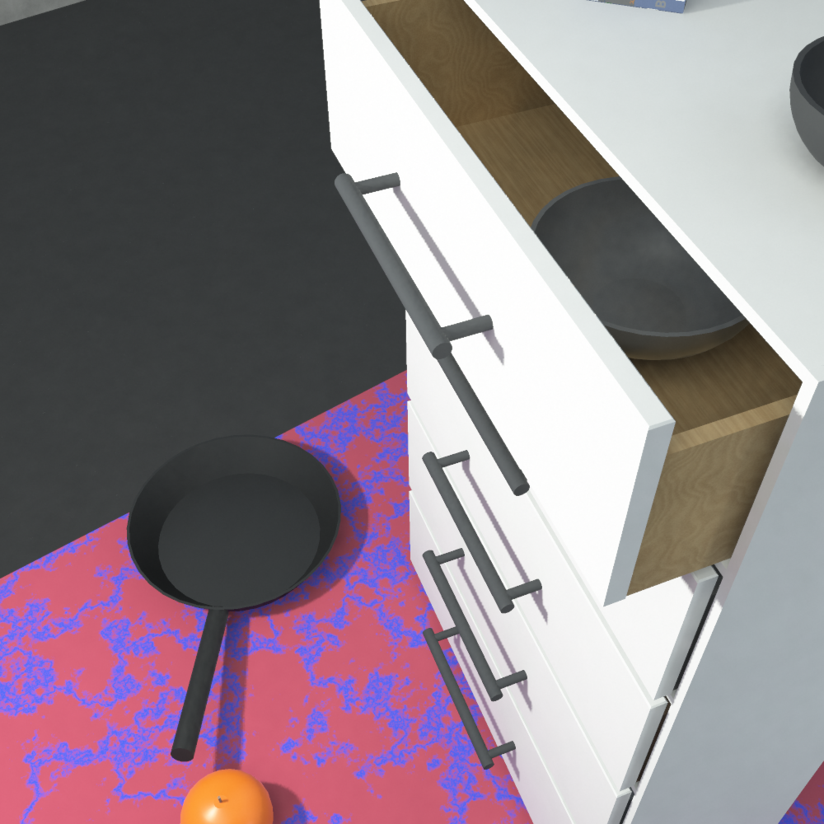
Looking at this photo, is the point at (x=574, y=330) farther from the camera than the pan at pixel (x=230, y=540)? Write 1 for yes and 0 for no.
0
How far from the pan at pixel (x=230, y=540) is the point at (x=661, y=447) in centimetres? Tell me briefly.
The estimated distance from the pan at pixel (x=230, y=540) to the point at (x=661, y=447) is 85.3 cm.
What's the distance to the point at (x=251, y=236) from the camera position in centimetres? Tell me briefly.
In this image, the depth of the point at (x=251, y=236) is roughly 255.6 cm.
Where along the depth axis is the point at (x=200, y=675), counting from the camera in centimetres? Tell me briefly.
In this image, the depth of the point at (x=200, y=675) is roughly 100.5 cm.
